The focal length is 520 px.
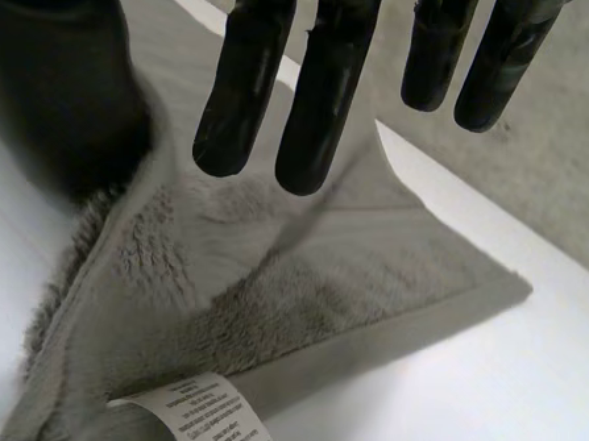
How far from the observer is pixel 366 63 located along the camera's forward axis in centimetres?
67.5

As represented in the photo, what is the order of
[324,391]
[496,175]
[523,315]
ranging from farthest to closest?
[496,175] → [523,315] → [324,391]

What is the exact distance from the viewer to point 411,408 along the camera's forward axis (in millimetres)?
346

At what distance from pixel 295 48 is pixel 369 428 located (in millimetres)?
537

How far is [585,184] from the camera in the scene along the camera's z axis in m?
0.576

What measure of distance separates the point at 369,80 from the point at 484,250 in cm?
27.4

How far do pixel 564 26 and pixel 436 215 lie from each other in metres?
0.243

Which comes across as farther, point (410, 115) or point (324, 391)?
point (410, 115)

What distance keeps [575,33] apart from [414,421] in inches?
17.67

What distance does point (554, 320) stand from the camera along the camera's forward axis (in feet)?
1.593

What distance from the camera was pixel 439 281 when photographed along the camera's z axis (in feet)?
1.437

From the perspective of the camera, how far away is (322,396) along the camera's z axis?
316mm

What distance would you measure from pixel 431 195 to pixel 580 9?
0.241m

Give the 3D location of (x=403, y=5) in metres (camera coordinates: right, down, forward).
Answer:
(0.132, -0.259, 0.641)

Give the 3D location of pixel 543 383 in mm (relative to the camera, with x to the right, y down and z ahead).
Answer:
(198, 130, 414)

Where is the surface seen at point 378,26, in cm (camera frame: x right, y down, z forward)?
(10.4, -24.1, 66.0)

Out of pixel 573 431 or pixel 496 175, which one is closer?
pixel 573 431

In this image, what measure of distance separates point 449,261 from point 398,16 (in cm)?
33.5

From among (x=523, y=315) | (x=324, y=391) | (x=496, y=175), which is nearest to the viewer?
(x=324, y=391)

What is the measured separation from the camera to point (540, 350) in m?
0.444

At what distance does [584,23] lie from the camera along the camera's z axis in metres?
0.553

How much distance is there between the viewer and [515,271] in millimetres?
521
